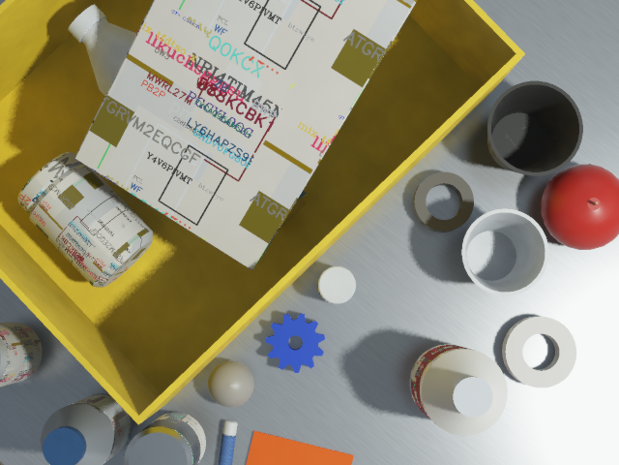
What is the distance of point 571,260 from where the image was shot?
108.7 centimetres

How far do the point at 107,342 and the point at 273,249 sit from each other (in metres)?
0.16

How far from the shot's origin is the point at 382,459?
3.530ft

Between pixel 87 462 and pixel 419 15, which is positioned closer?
pixel 87 462

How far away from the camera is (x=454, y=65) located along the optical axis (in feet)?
3.59

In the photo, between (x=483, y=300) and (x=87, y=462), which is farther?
(x=483, y=300)

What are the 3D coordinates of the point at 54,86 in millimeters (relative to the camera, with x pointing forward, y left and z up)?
(1091, 226, 129)

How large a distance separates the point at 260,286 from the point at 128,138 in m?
0.20

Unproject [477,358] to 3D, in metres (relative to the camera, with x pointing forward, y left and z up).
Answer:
(0.962, -0.131, -0.099)

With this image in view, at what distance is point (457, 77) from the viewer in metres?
1.09

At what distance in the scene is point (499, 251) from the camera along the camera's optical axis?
1083 mm

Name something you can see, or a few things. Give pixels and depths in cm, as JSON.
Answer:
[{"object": "ball", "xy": [230, 384], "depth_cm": 104.0}]

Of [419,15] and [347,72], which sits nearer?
[347,72]

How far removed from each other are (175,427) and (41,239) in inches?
9.05

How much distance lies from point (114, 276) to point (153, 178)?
5.01 inches

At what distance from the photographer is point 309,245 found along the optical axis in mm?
1083

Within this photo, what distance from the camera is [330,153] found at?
1088mm

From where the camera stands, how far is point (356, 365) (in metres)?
1.08
